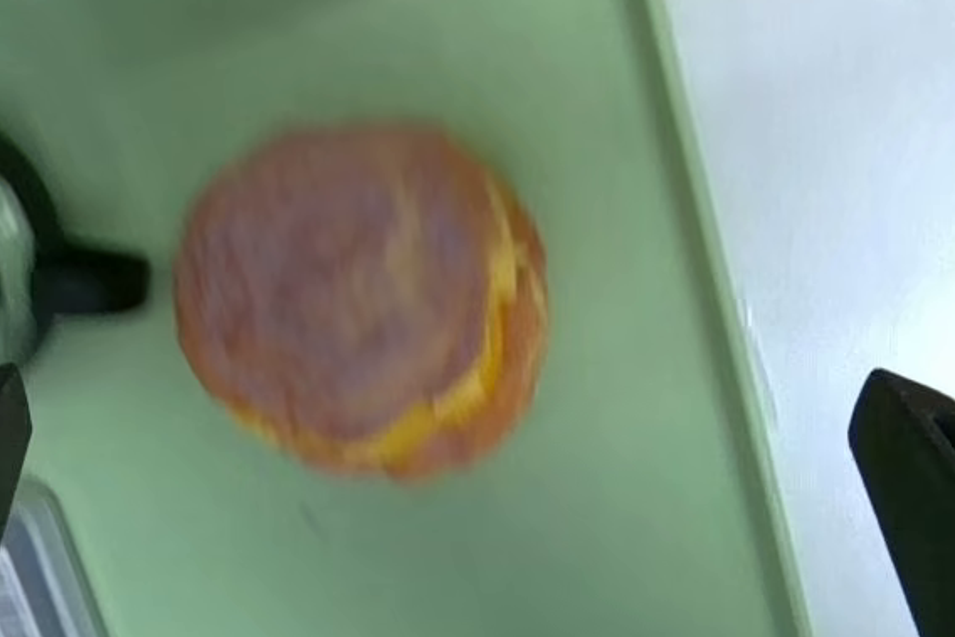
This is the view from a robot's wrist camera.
* **width of the round golden cream puff in scene:** 0.075 m
